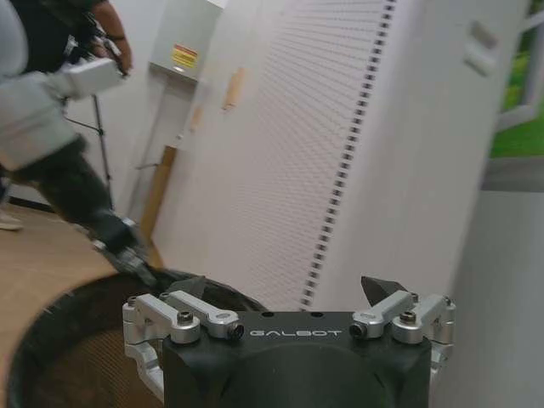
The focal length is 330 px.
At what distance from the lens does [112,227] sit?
32.1 centimetres

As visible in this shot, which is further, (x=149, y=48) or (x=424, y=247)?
(x=149, y=48)

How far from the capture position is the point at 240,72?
1336mm

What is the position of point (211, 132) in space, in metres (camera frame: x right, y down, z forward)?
(-0.252, -0.325, 1.470)

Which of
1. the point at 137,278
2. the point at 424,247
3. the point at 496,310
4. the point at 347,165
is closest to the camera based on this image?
the point at 137,278

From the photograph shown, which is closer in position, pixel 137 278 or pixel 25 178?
pixel 25 178

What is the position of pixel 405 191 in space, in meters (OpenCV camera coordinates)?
(0.220, -0.023, 0.534)

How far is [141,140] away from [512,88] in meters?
2.573

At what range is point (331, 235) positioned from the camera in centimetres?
49.1

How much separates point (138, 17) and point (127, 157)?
1.120m

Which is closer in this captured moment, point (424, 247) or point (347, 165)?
point (347, 165)

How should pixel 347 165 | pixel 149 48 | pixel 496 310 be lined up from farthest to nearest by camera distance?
pixel 149 48
pixel 496 310
pixel 347 165

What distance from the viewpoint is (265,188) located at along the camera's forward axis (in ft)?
2.348

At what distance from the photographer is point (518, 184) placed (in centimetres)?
77.6

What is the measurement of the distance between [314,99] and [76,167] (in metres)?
0.456

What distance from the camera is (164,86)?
277.8 cm

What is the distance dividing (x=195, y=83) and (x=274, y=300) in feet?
8.680

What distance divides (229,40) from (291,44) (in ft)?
3.647

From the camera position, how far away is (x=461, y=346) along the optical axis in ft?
2.583

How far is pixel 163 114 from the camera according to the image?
280.7 cm

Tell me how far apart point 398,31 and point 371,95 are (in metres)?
0.110

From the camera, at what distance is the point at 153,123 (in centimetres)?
279.0

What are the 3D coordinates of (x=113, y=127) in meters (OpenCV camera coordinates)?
(-1.256, -0.639, 2.689)
